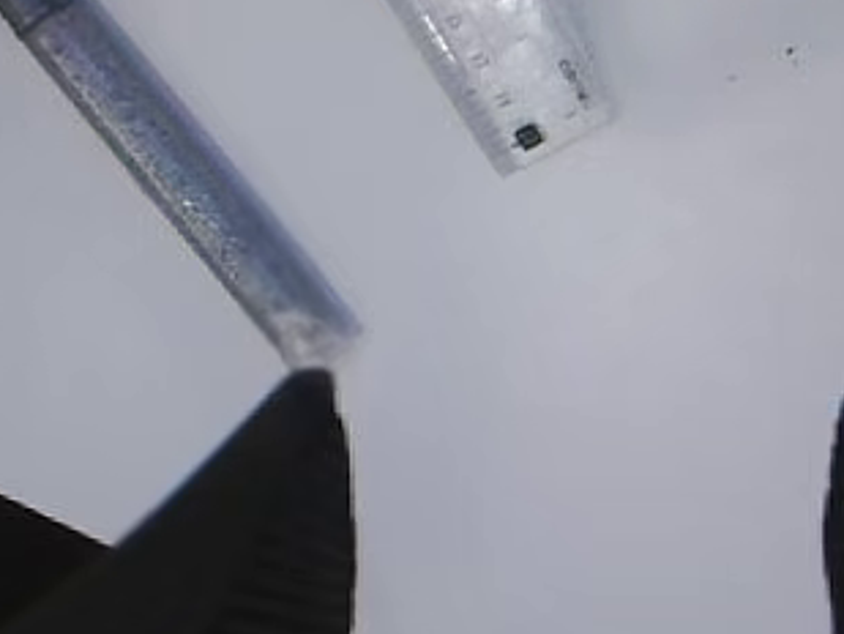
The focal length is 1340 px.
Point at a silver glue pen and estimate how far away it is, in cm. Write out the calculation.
Location: (137, 116)
Endpoints: (114, 152), (178, 100)
Apparent size = √((178 - 114)² + (152 - 100)²) = 82 px
True size ≈ 1.8 cm
Distance = focal length · true size / apparent size = 1340 · 1.8 / 82 = 29.4 cm
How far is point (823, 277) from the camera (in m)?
0.290
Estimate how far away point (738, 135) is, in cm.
28.6
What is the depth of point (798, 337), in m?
0.294
